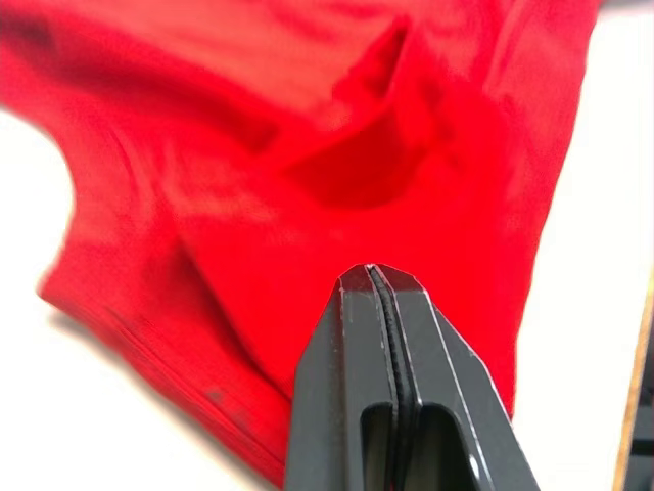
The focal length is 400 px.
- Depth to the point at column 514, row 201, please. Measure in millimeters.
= 128
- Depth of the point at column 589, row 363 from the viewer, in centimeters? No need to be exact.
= 11
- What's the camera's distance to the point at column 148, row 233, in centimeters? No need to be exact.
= 11
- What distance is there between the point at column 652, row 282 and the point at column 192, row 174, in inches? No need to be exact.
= 6
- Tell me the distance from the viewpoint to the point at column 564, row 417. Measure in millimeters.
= 98
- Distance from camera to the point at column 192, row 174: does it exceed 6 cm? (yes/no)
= Yes.
